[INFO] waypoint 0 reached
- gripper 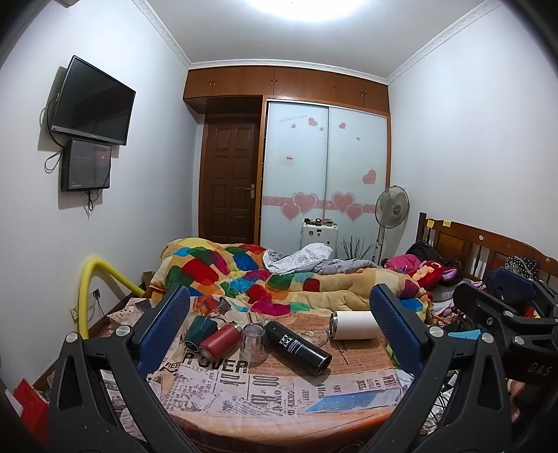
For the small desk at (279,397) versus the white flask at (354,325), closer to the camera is the small desk.
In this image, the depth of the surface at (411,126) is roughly 1759 mm.
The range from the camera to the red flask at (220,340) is 457 mm.
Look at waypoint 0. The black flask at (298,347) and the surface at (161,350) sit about 443 mm from each other.
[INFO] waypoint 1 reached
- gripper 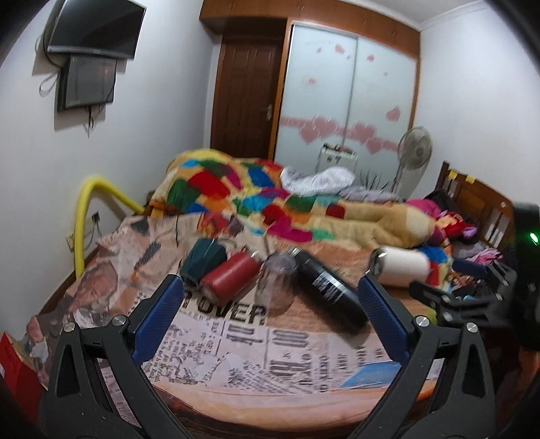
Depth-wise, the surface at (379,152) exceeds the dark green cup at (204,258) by 1665 mm.
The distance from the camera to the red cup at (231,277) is 345 mm.
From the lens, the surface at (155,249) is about 599 mm away.
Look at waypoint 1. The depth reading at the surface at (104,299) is 329 mm.
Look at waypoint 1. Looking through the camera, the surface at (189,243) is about 625 mm away.
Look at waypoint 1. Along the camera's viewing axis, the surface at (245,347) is 277 mm out.
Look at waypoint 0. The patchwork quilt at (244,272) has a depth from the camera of 1172 mm.
